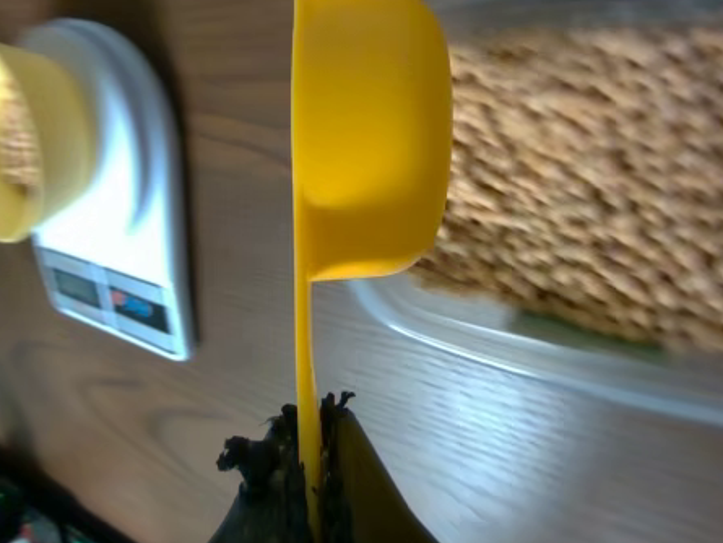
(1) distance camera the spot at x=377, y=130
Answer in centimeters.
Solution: Looks like 10.3 cm.
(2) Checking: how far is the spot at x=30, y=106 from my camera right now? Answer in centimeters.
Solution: 25.0 cm from the camera.
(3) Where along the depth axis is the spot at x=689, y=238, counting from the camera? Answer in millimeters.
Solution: Approximately 170 mm.
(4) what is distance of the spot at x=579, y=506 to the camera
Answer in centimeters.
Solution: The depth is 26.9 cm.
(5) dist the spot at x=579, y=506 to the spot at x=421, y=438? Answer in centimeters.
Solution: About 8.1 cm, straight-line.
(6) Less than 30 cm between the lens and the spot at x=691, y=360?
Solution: Yes
